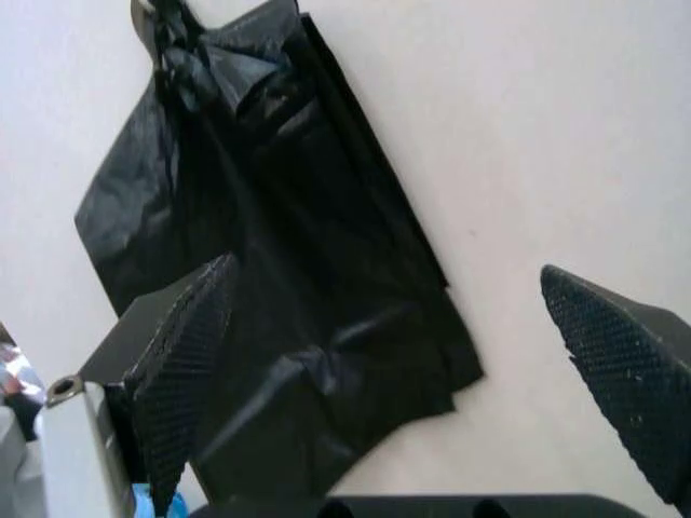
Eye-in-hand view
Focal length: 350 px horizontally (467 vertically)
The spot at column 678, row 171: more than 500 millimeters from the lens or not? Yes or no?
No

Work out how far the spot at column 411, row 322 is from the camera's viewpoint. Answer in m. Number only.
0.442

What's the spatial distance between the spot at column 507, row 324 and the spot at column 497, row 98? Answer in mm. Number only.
203

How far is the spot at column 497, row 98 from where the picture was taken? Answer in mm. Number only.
370

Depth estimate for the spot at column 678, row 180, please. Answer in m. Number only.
0.354

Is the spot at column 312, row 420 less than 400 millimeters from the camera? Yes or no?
No

